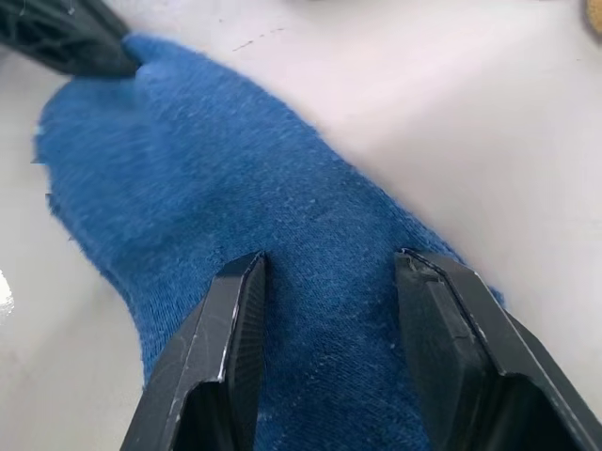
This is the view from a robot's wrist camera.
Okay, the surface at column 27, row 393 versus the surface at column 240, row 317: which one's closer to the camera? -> the surface at column 240, row 317
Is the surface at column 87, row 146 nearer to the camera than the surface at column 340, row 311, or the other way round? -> the surface at column 340, row 311
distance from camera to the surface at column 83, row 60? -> 0.131 m
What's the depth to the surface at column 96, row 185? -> 0.112 m
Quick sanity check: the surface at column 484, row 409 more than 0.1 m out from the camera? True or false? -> false
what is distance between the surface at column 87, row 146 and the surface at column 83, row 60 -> 0.038 m
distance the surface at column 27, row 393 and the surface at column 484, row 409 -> 0.117 m
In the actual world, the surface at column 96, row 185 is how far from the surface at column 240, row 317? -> 0.073 m
